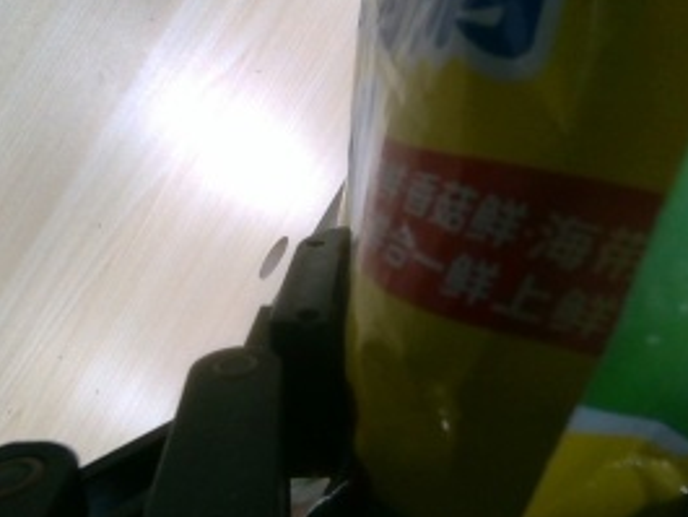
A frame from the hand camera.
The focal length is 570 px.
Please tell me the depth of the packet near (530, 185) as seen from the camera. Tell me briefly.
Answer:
Approximately 2 in.
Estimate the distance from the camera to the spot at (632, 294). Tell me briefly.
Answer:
Approximately 2 in.
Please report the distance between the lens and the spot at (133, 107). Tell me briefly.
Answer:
The depth is 11 in.
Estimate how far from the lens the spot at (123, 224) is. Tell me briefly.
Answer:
Around 13 in.
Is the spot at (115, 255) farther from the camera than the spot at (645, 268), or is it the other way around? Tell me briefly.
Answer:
It's the spot at (115, 255).
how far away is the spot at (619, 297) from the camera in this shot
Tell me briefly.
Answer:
The depth is 2 in.
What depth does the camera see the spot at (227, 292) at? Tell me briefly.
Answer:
It's 21 in away.
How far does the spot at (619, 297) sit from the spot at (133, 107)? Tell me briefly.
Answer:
It's about 11 in.
